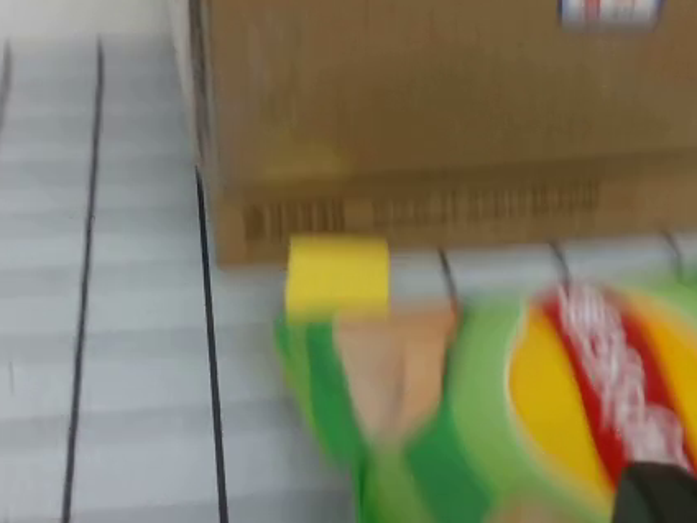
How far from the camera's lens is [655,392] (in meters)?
0.276

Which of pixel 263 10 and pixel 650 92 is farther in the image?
pixel 650 92

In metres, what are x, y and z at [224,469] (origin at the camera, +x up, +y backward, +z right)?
(-0.069, -0.325, -0.041)

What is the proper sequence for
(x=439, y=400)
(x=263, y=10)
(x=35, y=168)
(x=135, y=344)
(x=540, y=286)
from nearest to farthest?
(x=439, y=400)
(x=263, y=10)
(x=135, y=344)
(x=540, y=286)
(x=35, y=168)

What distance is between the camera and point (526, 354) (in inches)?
10.98

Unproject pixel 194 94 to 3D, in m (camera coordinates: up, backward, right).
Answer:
(0.061, -0.359, -0.056)

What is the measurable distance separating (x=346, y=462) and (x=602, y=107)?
180 mm

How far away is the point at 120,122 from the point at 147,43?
0.291ft

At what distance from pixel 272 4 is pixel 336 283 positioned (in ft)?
0.315

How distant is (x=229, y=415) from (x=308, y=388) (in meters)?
0.044

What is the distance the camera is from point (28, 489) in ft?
1.032

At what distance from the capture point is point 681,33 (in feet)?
1.222

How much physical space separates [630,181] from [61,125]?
0.898ft

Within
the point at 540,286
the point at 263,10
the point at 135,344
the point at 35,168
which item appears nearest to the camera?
the point at 263,10

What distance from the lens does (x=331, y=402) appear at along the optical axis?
30.3 centimetres

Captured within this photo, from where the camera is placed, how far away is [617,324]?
0.287 m

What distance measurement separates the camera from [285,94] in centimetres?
35.3

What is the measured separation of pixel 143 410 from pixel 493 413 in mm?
134

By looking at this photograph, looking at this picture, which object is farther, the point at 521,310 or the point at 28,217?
the point at 28,217

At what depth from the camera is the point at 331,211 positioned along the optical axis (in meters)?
0.394

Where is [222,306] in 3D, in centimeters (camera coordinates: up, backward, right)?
(-1.8, -38.9, -5.0)

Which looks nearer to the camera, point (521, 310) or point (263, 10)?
point (521, 310)

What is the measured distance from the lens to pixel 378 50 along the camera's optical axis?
0.349 meters
